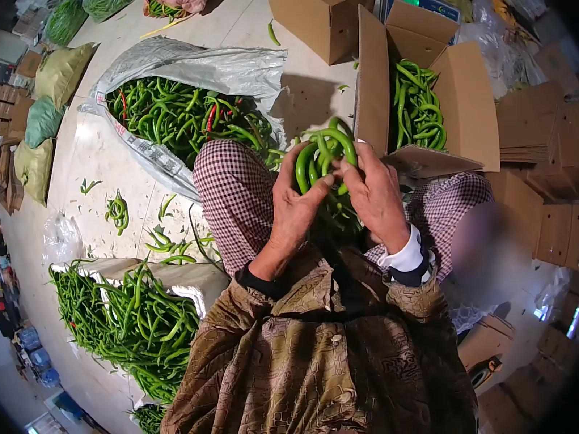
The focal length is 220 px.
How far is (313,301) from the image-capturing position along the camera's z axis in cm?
33.7

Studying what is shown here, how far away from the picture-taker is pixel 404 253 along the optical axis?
9.77 inches

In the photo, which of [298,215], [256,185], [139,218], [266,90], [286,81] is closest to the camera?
[298,215]

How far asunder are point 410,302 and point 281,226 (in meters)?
0.225

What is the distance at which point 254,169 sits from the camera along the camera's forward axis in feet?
1.113

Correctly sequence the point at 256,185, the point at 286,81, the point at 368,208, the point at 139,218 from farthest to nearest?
the point at 139,218
the point at 286,81
the point at 256,185
the point at 368,208

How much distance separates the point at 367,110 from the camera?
0.347m

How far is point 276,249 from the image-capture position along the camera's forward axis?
0.309 metres

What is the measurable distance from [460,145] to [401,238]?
0.344 m

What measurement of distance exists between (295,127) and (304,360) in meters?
0.690

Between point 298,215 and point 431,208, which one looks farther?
point 431,208

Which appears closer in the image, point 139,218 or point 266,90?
point 266,90

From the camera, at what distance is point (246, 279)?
316 mm

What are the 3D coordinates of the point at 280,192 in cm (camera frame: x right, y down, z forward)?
(-1.2, -3.4, 30.3)

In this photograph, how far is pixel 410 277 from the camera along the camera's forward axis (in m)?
0.261

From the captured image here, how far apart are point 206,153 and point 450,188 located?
16.69 inches

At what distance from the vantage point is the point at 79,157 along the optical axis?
0.854 m

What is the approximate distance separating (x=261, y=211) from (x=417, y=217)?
1.001 feet

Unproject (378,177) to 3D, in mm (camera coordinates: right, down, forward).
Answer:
(104, -44, 242)

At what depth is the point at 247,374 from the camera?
0.212m

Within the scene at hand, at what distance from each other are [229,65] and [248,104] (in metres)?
0.176

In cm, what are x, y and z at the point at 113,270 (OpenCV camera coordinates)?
(-66.4, 21.8, 63.4)

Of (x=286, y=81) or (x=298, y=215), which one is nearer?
(x=298, y=215)
